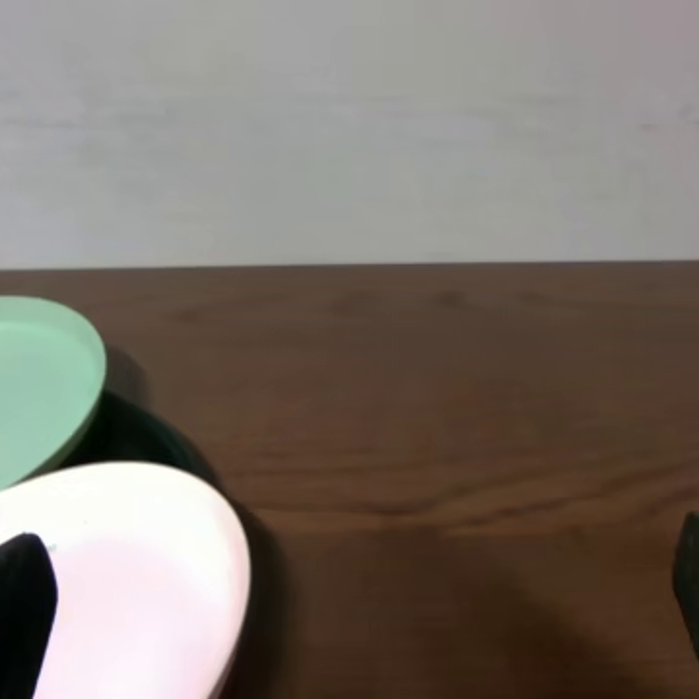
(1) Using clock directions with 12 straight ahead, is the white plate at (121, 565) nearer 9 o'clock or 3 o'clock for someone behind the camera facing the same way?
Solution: 9 o'clock
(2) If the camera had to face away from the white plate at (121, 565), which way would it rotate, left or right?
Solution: right
